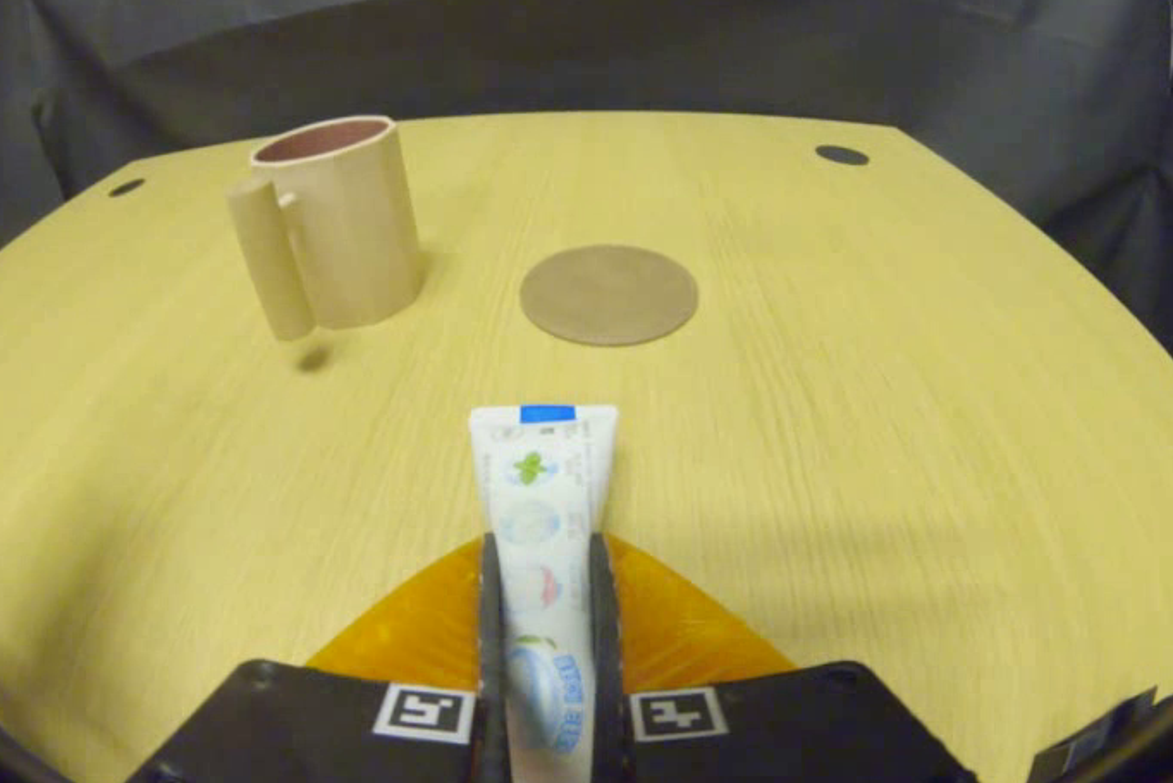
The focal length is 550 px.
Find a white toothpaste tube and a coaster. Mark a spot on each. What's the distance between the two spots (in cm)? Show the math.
White toothpaste tube: pixel (542, 494), depth ≈ 14.5 cm
Coaster: pixel (609, 295), depth ≈ 27.4 cm
Gap in the image plane ≈ 7.3 cm
Depth gap = 27.4 - 14.5 = 12.9 cm
Total distance = √(gap in the image plane² + depth gap²) = √(7.3² + 12.9²) = 14.8 cm
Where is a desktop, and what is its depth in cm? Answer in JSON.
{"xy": [915, 415], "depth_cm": 19.1}
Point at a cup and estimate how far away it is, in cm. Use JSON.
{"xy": [334, 226], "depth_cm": 23.1}
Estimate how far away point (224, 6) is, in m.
0.52
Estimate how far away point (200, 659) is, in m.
0.12
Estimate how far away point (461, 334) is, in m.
0.26
